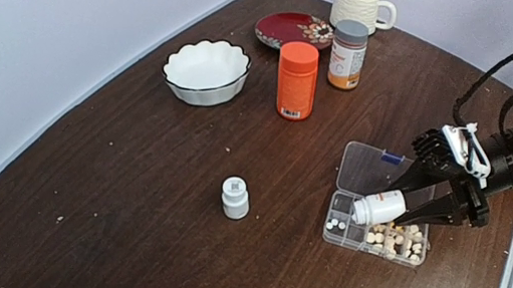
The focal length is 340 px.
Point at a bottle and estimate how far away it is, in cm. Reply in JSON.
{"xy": [299, 56], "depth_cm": 40.5}
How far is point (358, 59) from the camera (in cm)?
46.6
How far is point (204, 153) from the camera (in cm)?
46.7
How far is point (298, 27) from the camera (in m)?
0.623
